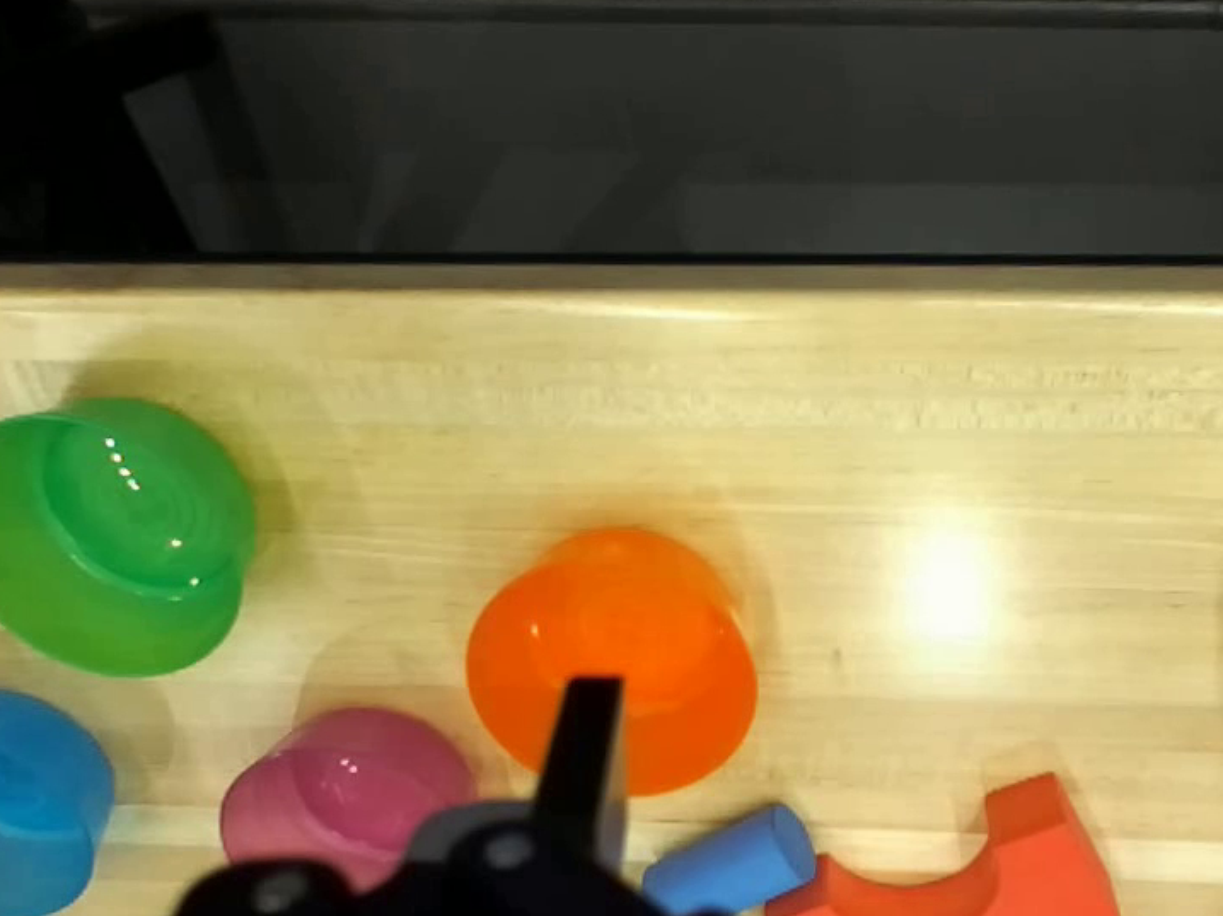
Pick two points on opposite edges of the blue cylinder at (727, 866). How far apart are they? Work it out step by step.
Real size ≈ 3.7 cm
Opposite edges: (712, 833), (746, 908)
Size in the image = sqrt((746 - 712)^2 + (908 - 833)^2) = 82 px
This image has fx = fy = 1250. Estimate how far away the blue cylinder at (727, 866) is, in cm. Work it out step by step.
Depth = focal length * real size / size in the image = 1250 * 3.7 / 82 = 56.4 cm
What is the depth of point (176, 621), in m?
0.54
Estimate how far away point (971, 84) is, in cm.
132.9
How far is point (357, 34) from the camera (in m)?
1.34
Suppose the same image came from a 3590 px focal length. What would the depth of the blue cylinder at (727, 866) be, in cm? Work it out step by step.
Depth = focal length * real size / size in the image = 3590 * 3.7 / 82 = 162.0 cm
